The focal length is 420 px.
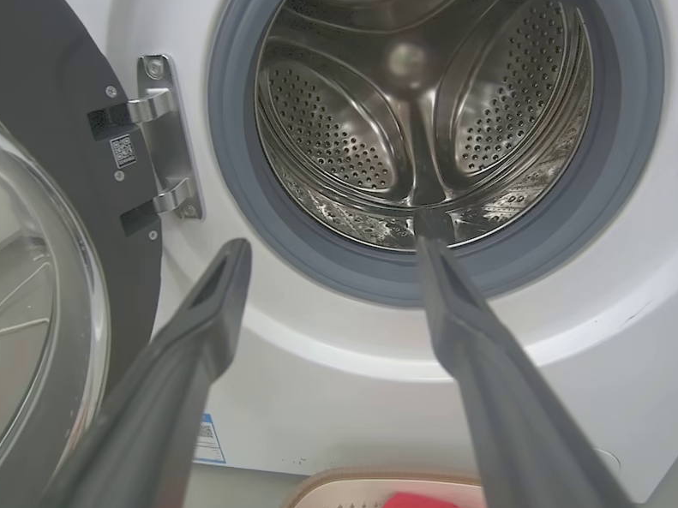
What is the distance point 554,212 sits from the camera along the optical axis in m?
0.381

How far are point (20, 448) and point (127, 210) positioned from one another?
164 mm

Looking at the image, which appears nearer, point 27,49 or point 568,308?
point 27,49

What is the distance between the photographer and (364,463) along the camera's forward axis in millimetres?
541

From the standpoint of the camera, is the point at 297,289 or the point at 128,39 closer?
the point at 128,39

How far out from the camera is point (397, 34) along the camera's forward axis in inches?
25.06

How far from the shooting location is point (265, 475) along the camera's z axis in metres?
0.602

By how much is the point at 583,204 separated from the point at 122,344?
1.246ft

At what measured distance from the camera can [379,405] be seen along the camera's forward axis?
47.7cm

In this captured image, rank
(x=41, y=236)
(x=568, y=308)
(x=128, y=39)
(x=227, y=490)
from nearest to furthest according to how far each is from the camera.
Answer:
(x=41, y=236), (x=128, y=39), (x=568, y=308), (x=227, y=490)

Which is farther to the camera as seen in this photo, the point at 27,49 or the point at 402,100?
the point at 402,100

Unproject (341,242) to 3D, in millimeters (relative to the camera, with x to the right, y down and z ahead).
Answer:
(2, -14, 474)

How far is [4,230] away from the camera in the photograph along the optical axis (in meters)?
0.219

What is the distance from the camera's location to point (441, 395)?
455mm

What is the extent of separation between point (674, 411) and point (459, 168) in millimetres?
463

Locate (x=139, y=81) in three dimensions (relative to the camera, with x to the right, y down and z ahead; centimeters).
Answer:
(-15.9, -13.7, 32.7)

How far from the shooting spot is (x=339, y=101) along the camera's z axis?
710 mm

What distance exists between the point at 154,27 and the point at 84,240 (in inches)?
7.74

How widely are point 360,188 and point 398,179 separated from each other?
0.072 metres

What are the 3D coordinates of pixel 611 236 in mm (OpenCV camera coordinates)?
(229, -14, 354)

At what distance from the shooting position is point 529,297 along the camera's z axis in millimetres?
399

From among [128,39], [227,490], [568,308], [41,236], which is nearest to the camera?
[41,236]

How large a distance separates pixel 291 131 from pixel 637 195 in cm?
55.6
